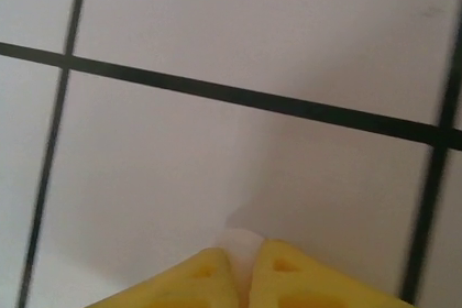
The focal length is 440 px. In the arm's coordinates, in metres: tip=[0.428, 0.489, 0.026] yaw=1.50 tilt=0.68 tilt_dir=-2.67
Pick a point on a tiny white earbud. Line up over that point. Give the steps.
Tiny white earbud: at (241, 240)
Going straight down, the gripper lands at: (256, 263)
Offset right in the image ≈ -0.003 m
Offset up in the image ≈ 0.005 m
Image right, in the arm's axes = (cos(yaw), sin(yaw)) = (cos(1.50), sin(1.50)) = (0.071, 0.997)
Image up, in the arm's axes = (-sin(yaw), cos(yaw)) = (-0.997, 0.071)
Move = offset right × image right + offset up × image up = -0.003 × (0.071, 0.997) + 0.005 × (-0.997, 0.071) = (-0.005, -0.003) m
Target = tip + move = (0.428, 0.489) + (-0.005, -0.003) = (0.423, 0.486) m
Length of the move = √((-0.005)² + (-0.003)²) = 0.006 m
Lined up to begin with (within 0.02 m)? 0.006 < 0.02, so yes
